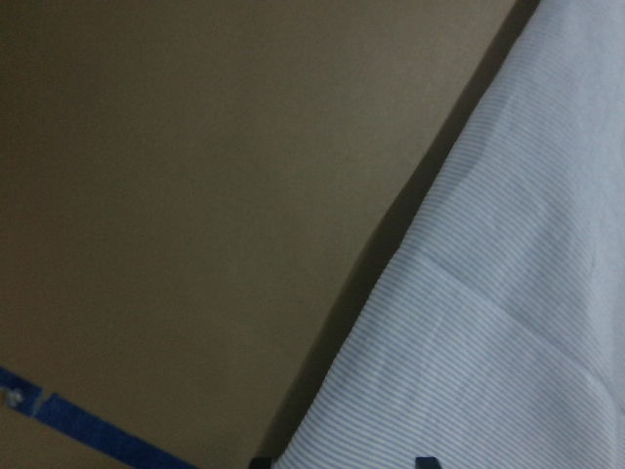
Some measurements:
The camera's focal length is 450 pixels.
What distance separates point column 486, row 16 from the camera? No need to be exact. The depth is 21 centimetres.
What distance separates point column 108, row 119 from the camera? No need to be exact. The depth is 15 centimetres.
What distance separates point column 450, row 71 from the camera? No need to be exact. The depth is 21 centimetres.
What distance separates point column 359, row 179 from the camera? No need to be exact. The depth is 19 centimetres.
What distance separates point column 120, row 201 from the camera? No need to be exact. The depth is 16 centimetres.
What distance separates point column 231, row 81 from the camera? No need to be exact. The depth is 17 centimetres.
